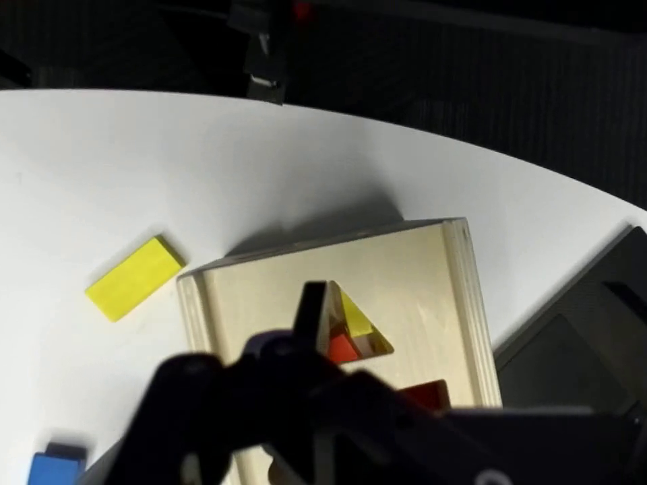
> Tell me the distance from the camera to the spot at <339, 23>. Round it.
112 cm
> How much further away from here is the spot at <123, 45> than the spot at <394, 269>? Round it.
87 cm
> how far is it the spot at <612, 207> to the spot at <123, 45>
Round it.
106 cm
> Q: distance between the spot at <339, 23> and the spot at <394, 269>? Round it.
101 cm
> I need to know if the spot at <253, 318> is closer than 20 cm to the camera.
no
